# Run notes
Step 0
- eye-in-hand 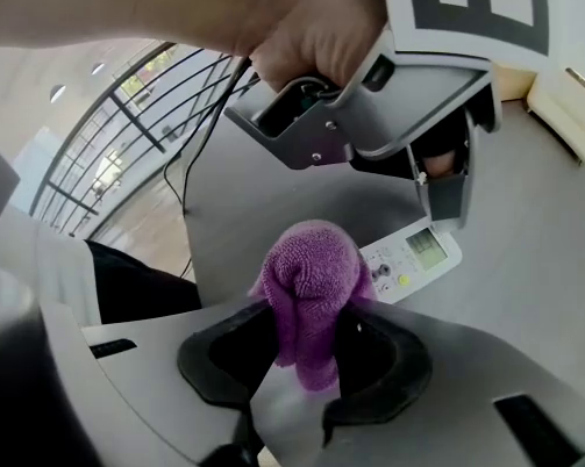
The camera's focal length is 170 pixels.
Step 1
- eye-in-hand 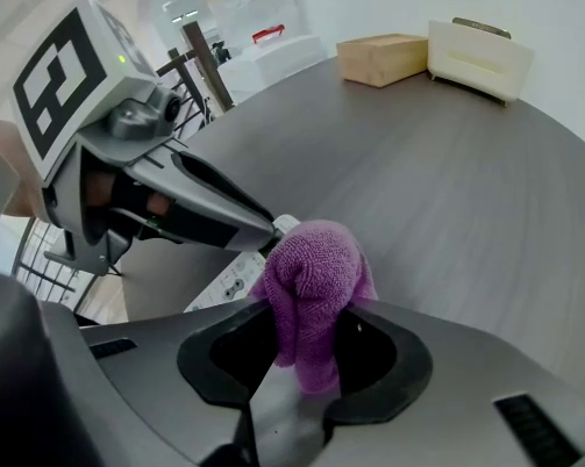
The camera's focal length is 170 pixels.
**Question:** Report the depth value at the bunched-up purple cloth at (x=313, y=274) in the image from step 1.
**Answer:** It's roughly 3.2 inches from the lens.

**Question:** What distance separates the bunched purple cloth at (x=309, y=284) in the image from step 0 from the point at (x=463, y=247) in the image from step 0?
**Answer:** Roughly 6.6 inches.

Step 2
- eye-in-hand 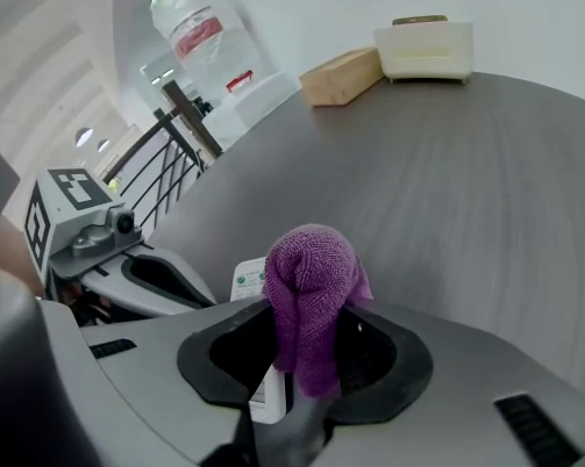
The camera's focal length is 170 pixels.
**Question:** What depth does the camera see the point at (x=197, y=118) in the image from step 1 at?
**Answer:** Roughly 82.1 inches from the viewpoint.

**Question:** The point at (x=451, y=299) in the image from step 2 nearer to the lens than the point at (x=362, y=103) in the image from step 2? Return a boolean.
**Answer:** True

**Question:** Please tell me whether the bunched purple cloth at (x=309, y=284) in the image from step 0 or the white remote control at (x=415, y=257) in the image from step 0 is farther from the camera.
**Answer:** The white remote control is more distant.

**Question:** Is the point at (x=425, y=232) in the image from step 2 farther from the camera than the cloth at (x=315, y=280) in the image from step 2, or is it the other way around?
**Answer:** The point at (x=425, y=232) in the image from step 2 sits farther back.

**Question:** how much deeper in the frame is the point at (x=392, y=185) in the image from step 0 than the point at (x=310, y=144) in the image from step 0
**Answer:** Depth difference is 2.6 inches.

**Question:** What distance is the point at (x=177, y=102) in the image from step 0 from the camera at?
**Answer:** 68.5 inches from the camera.

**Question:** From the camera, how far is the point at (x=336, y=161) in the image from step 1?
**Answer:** Approximately 7.4 inches.

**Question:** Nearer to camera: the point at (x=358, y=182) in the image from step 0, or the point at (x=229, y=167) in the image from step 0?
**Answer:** The point at (x=358, y=182) in the image from step 0 is closest.

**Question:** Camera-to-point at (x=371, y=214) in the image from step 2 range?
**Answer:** Somewhere near 6.3 inches.

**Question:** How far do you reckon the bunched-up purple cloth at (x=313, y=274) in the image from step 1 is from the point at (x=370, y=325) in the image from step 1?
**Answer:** Looks like 1.3 inches.

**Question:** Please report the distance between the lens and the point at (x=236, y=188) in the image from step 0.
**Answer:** That's 8.9 inches.

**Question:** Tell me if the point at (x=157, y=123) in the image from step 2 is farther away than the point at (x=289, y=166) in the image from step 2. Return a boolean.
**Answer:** True

